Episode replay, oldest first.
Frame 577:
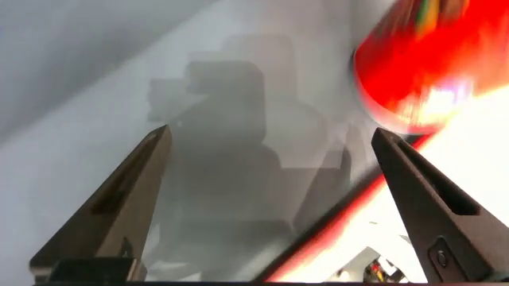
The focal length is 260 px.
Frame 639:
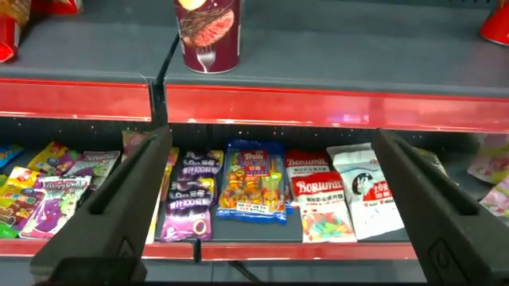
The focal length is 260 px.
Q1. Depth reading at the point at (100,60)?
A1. 11.4 inches

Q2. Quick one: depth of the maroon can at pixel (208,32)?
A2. 9.9 inches

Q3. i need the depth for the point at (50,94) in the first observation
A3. 6.1 inches

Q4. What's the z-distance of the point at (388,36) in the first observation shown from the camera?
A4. 4.8 inches

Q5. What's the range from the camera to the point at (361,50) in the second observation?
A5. 13.4 inches

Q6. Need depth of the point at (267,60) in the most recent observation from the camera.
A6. 12.1 inches

